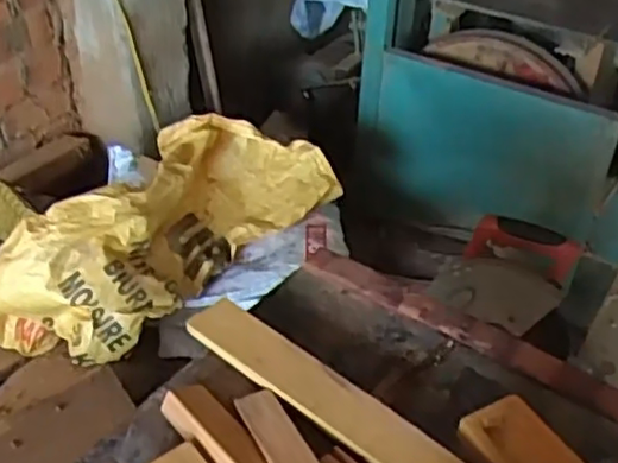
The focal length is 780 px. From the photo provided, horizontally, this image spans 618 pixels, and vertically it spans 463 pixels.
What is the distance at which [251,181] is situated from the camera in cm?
153.9

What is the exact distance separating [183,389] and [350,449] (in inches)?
6.62

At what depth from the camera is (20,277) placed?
3.937ft

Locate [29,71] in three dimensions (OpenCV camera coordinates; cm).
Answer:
(-59.0, -33.7, 162.7)

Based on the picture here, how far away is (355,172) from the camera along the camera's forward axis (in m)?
1.84

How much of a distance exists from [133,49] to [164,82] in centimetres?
10.8

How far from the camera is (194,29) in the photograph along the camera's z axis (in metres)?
1.70

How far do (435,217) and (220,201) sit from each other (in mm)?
571

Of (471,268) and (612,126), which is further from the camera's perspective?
(612,126)

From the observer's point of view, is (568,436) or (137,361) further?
(137,361)

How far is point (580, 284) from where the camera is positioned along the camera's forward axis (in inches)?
70.83

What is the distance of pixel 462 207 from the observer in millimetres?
1791

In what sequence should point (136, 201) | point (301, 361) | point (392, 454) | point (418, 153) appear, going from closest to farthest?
point (392, 454) → point (301, 361) → point (136, 201) → point (418, 153)

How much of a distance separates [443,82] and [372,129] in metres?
0.21

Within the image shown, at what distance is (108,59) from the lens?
158.2cm

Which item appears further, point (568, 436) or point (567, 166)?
point (567, 166)

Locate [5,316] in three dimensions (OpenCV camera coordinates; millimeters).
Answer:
(-497, 139, 1262)

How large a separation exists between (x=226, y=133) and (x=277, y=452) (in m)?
0.94

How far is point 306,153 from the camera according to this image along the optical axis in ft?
4.97

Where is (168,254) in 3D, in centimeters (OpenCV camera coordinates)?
(-24.4, 4.0, 134.0)

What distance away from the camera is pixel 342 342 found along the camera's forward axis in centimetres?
79.1

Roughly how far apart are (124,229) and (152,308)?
0.14 metres

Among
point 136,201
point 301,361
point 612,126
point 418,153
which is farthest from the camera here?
point 418,153
